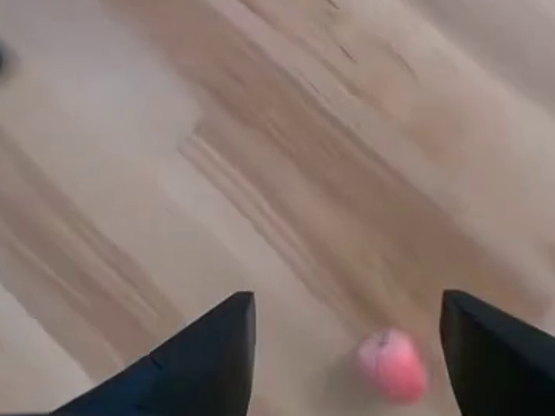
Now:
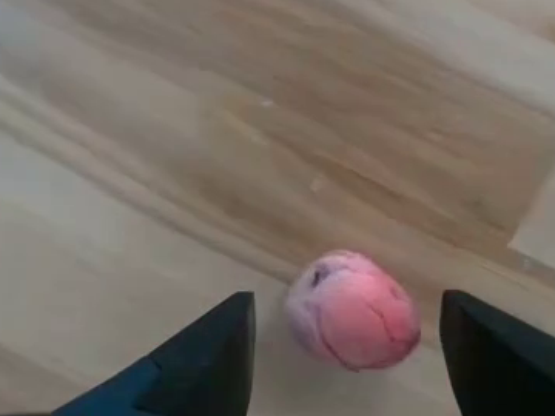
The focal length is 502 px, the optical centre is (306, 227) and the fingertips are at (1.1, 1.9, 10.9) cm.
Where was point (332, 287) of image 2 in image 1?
[392, 348]
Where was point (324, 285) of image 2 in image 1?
[388, 346]
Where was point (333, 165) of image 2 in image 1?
[414, 291]
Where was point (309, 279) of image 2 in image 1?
[375, 340]
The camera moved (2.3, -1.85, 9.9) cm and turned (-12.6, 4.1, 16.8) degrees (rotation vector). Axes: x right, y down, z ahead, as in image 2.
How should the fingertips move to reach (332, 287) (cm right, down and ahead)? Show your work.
In image 1: (392, 348)
Lens distortion: small
Without the rotation = (392, 348) rotated by (12.6, -4.1, -16.8) degrees = (369, 213)
Shift in y = 213 - 287 = -74 px
Pixels from centre = 213 - 227 = -14 px
Depth = (focal length * move down - pixels from centre * move ahead) / shift = (502 * (-1.85) - (-14) * 9.9) / (-74) = (-928.7 - (-138.6)) / (-74) = -790.1 / (-74) = 10.7 cm
Right of the camera = (x - centre x) * depth / focal length = (332 - 306) * 10.7 / 502 = 0.6 cm
Down from the camera = (y - centre y) * depth / focal length = (287 - 227) * 10.7 / 502 = 1.3 cm
From the fingertips = (right, down, depth) - fingertips = (0.6, 1.3, 10.7) - (1.1, 1.9, 10.9) = (-0.5, -0.6, -0.2) cm
If I closed now, would that point be between the fingertips? yes
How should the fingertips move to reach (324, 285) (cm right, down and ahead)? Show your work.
In image 1: (388, 346)
Lens distortion: small
Without the rotation = (388, 346) rotated by (12.6, -4.1, -16.8) degrees = (364, 212)
Shift in y = 212 - 285 = -73 px
Pixels from centre = 212 - 227 = -15 px
Depth = (focal length * move down - pixels from centre * move ahead) / shift = (502 * (-1.85) - (-15) * 9.9) / (-73) = (-928.7 - (-148.5)) / (-73) = -780.2 / (-73) = 10.7 cm
Right of the camera = (x - centre x) * depth / focal length = (324 - 306) * 10.7 / 502 = 0.4 cm
Down from the camera = (y - centre y) * depth / focal length = (285 - 227) * 10.7 / 502 = 1.2 cm
From the fingertips = (right, down, depth) - fingertips = (0.4, 1.2, 10.7) - (1.1, 1.9, 10.9) = (-0.7, -0.7, -0.2) cm
If I closed now, would that point be between the fingertips? yes
